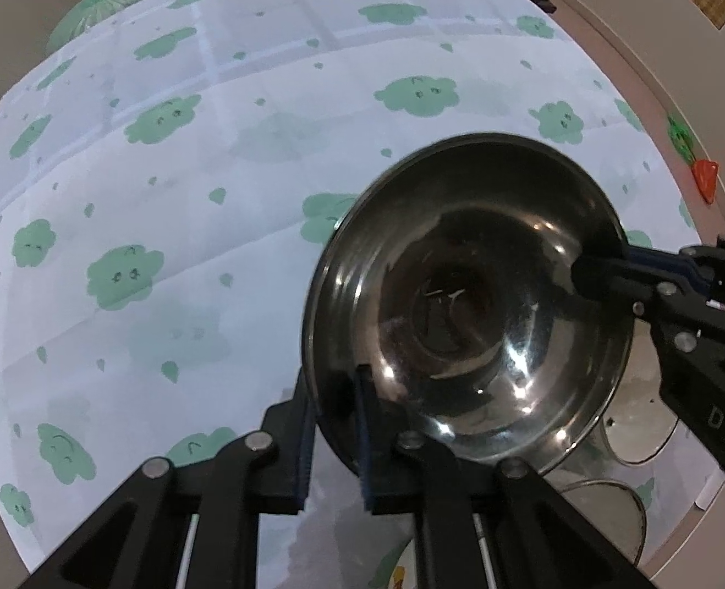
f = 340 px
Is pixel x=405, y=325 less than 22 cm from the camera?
Yes
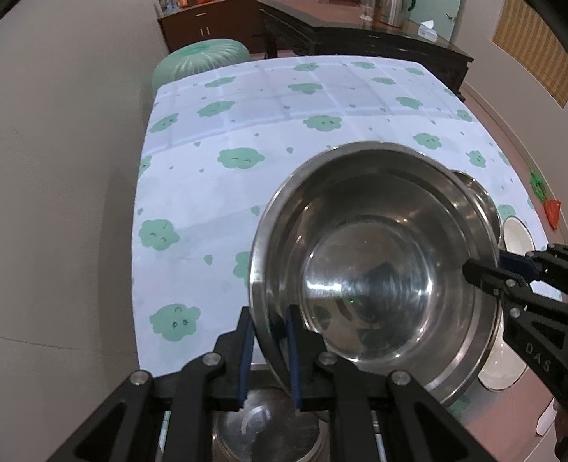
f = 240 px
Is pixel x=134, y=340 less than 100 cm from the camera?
Yes
